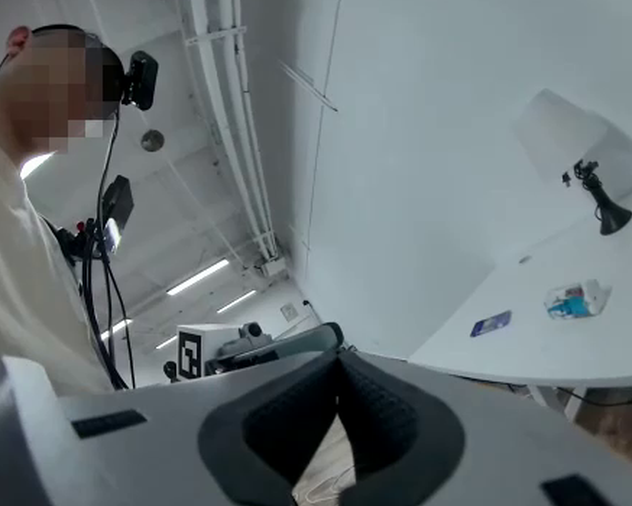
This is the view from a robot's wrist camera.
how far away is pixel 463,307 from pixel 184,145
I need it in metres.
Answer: ~3.52 metres.
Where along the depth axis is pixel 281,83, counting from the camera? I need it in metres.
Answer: ~1.67 metres.
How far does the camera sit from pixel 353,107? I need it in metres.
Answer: ~1.14 metres.
